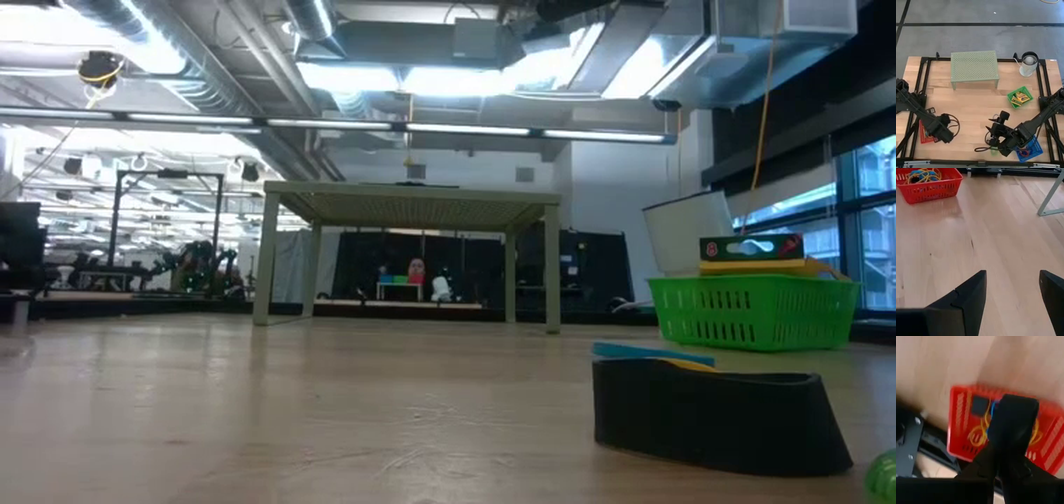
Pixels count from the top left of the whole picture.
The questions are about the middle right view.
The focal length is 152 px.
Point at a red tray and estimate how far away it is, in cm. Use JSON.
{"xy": [927, 191], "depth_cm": 35.3}
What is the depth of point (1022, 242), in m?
0.382
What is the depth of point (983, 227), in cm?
37.7
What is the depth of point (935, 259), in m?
0.295
